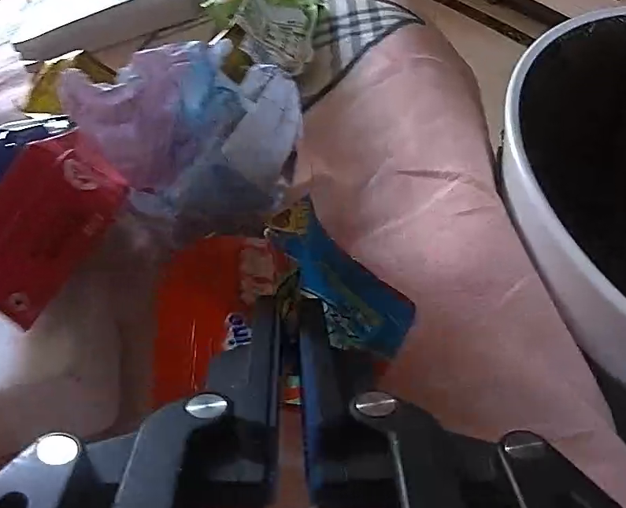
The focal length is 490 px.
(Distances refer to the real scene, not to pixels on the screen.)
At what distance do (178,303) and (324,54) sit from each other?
0.167 m

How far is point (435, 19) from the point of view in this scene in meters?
1.167

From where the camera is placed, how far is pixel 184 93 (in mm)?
146

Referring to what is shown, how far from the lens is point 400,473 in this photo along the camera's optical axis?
0.067 m

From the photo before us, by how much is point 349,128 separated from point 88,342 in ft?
0.440

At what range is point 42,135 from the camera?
18.3cm

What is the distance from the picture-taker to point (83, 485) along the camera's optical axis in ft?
0.207

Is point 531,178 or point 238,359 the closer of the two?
point 238,359

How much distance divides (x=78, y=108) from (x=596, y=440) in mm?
186

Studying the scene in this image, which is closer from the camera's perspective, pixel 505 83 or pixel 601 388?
pixel 601 388

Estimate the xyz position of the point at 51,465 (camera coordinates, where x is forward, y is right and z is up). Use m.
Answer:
(0.062, -0.039, -0.034)

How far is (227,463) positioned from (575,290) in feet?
0.322

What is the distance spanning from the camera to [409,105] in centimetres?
19.2

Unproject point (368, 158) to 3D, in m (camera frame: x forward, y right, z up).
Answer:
(0.186, 0.022, 0.037)

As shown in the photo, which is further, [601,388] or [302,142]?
[302,142]

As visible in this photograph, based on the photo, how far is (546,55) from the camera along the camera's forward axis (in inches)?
6.89

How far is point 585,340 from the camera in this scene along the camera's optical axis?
12.0 cm
